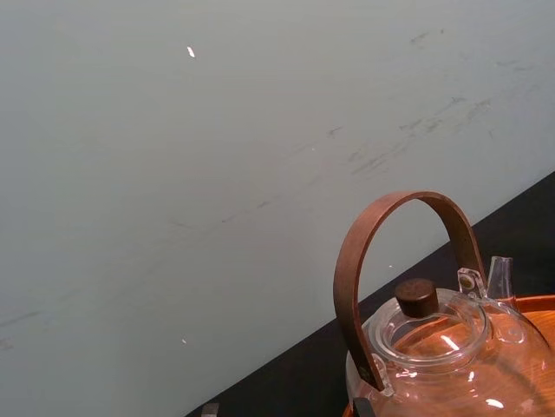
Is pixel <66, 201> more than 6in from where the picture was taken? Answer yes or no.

Yes

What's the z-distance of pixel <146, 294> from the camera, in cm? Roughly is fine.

Roughly 39cm.

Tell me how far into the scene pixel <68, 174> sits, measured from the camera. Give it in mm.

I'd say 353mm.

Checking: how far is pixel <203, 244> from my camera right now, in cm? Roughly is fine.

Pixel <203, 244> sits about 40cm away.

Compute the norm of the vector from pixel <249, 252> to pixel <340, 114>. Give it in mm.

About 203mm.

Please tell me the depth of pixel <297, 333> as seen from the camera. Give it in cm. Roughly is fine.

Depth: 45cm.

